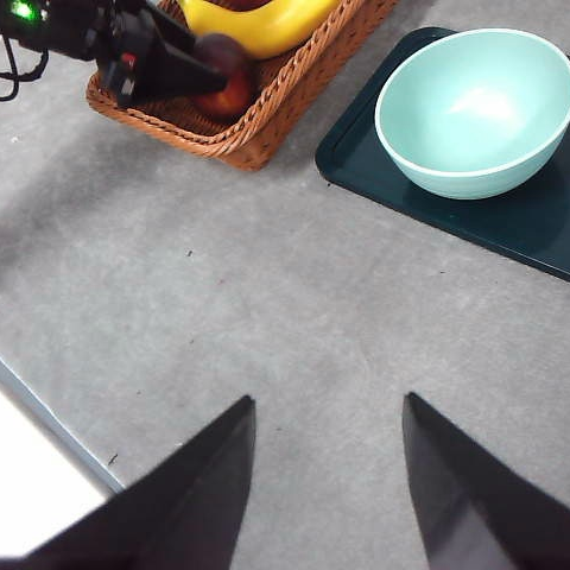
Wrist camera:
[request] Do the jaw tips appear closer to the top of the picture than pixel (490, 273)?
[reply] No.
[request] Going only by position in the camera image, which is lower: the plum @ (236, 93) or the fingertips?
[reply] The fingertips are lower in the camera image.
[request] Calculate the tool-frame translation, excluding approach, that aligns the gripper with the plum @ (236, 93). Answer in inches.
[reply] The gripper should go 2.8 inches left and 2.3 inches up.
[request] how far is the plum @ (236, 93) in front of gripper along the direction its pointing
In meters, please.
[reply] Roughly 0.348 meters ahead of the tips.
